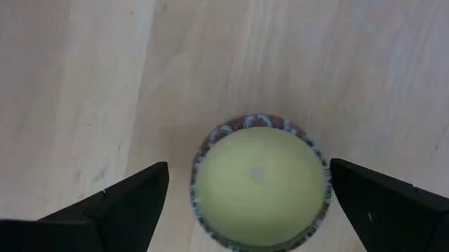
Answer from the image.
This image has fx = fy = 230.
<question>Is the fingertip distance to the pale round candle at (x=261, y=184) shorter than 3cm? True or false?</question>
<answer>True.</answer>
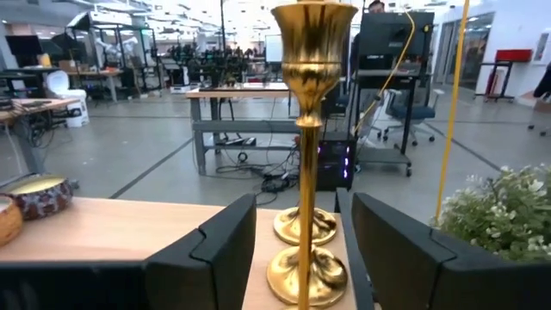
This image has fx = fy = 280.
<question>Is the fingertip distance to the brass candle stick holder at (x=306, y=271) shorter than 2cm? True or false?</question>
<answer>False.</answer>
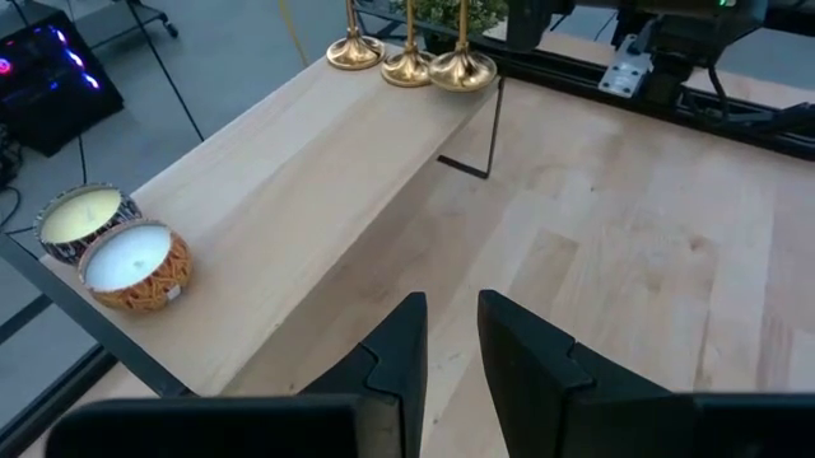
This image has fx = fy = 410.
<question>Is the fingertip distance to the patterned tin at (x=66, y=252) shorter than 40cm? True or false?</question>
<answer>True.</answer>
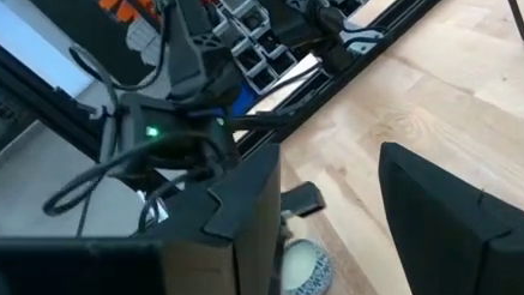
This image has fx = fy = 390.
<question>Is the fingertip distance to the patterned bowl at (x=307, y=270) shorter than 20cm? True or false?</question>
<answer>False.</answer>
